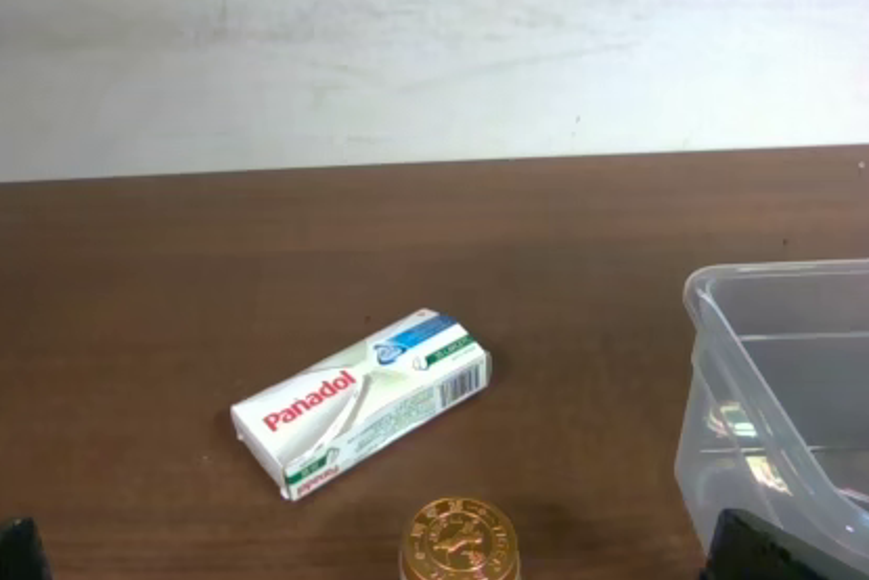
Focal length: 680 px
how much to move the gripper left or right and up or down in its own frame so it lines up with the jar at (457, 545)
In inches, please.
1.0 inches to the right, then 3.8 inches down
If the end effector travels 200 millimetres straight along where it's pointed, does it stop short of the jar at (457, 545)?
Nope
